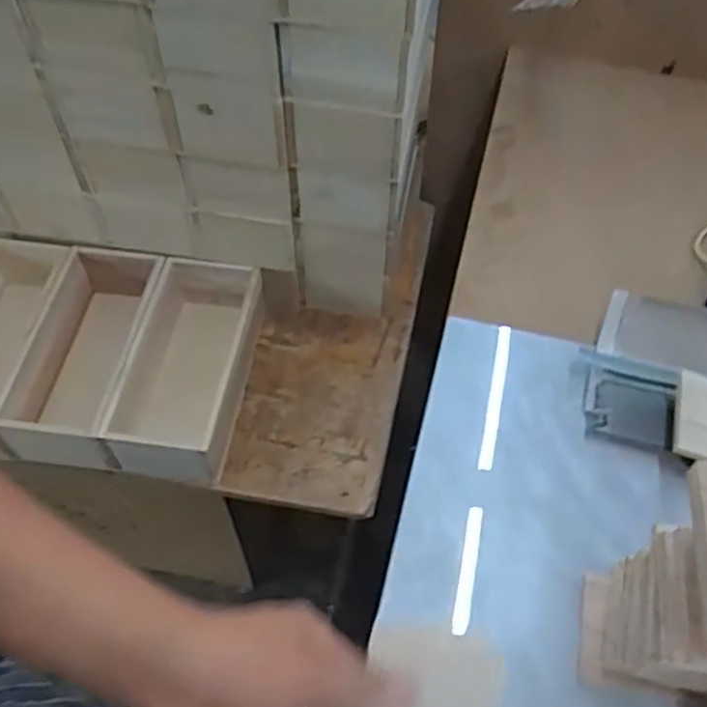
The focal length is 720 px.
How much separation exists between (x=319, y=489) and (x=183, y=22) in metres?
0.470

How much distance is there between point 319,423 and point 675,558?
0.507 m

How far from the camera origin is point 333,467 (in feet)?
2.660

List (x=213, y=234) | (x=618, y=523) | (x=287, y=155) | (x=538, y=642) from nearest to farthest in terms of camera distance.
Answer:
(x=538, y=642), (x=618, y=523), (x=287, y=155), (x=213, y=234)

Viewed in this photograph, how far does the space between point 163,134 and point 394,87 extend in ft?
0.802

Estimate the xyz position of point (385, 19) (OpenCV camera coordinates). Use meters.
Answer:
(0.027, -0.270, 0.605)

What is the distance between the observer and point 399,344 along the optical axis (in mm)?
910

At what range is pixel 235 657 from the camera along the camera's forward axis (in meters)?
0.347

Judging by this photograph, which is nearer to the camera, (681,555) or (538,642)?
(681,555)

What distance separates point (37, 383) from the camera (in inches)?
32.07

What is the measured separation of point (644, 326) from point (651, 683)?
28.6cm

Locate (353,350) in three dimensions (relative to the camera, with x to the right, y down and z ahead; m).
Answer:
(0.000, -0.003, 0.903)

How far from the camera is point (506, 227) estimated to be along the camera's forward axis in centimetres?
70.5

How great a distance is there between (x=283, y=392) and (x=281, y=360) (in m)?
0.050

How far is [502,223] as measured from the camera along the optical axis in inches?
27.79

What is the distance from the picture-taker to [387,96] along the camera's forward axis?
0.663 metres

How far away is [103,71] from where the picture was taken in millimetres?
689

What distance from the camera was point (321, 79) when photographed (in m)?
0.661

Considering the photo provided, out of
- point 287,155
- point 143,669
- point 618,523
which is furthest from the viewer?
point 287,155

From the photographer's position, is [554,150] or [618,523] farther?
[554,150]

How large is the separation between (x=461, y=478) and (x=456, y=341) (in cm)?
12.7

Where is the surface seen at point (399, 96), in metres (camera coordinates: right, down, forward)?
(0.042, -0.229, 0.661)

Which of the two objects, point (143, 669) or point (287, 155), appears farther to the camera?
point (287, 155)
